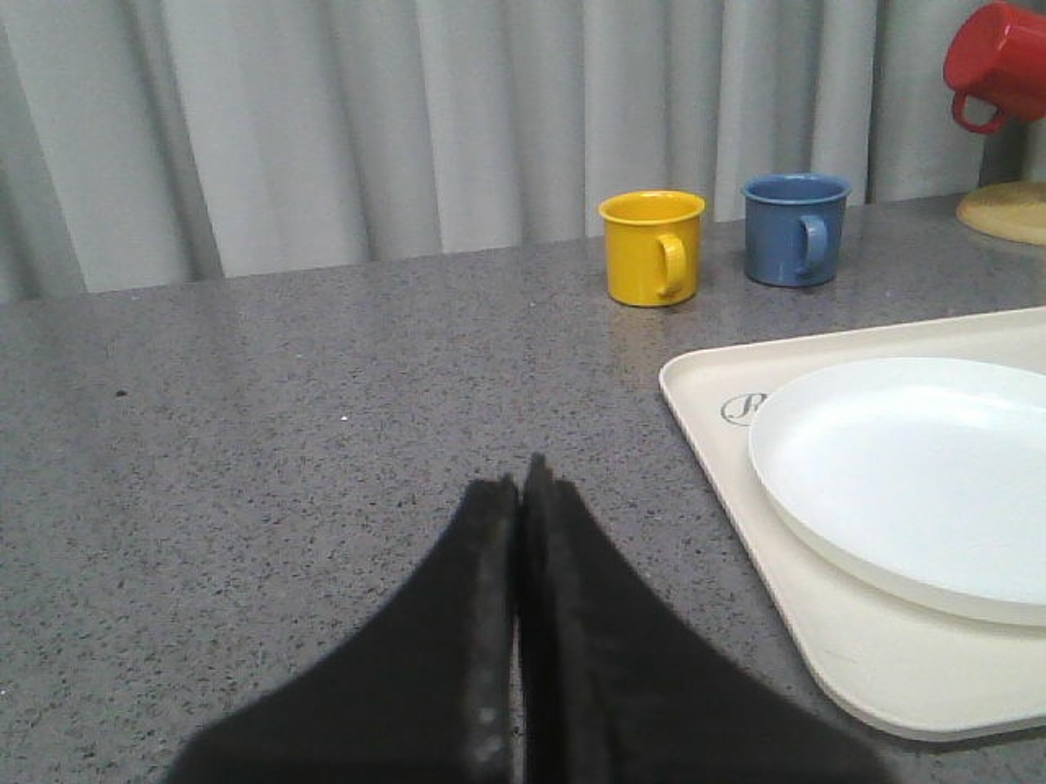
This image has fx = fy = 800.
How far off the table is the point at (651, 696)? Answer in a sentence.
Its height is 184 millimeters.
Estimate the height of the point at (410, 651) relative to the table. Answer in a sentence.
Its height is 184 millimeters.
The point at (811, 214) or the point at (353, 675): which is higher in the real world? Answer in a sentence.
It's the point at (353, 675).
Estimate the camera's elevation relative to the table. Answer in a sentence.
It's 238 millimeters up.
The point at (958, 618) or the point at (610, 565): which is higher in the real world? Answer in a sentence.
The point at (610, 565) is higher.
